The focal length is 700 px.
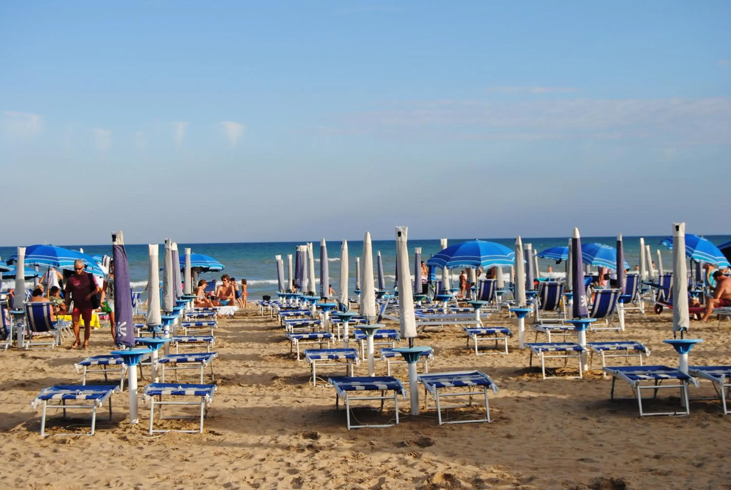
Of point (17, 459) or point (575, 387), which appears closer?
point (17, 459)

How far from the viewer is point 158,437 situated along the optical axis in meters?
6.10

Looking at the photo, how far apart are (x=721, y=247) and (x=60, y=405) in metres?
16.4

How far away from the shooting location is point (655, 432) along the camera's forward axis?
5.97 m

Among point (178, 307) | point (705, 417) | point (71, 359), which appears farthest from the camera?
point (178, 307)

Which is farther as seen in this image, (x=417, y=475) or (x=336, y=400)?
(x=336, y=400)

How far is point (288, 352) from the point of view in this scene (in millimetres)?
11172

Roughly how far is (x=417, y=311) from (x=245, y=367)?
4.43 m

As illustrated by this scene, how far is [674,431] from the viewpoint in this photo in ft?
19.6

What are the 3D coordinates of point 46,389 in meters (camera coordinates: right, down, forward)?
(-2.81, 1.27, 6.20)

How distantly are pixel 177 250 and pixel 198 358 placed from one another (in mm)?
8742

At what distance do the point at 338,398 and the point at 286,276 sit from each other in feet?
114

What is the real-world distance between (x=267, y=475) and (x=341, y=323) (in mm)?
8891

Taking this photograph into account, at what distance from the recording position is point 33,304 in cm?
1056

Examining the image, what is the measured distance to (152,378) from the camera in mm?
8578

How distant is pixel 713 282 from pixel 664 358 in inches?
378

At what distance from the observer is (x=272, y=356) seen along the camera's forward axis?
1084 cm

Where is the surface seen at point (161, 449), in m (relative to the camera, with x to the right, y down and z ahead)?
(-1.67, 1.67, 5.77)

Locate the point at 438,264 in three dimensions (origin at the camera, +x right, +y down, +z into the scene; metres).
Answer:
(1.53, 0.40, 14.70)

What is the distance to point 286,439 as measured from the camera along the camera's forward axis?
6051 mm

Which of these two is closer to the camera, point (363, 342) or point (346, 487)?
point (346, 487)

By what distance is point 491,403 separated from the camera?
7.33m

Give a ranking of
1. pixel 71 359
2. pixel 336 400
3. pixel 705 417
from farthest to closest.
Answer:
pixel 71 359
pixel 336 400
pixel 705 417
